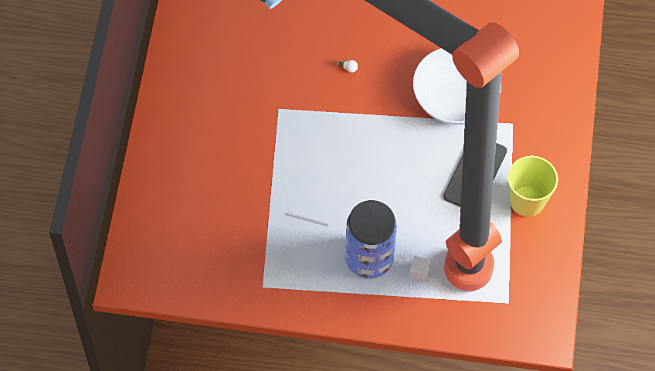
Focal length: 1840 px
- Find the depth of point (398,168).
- 3.35 m
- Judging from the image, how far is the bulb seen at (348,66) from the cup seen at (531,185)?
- 0.41 m
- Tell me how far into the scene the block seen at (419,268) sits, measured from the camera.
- 3.22 m
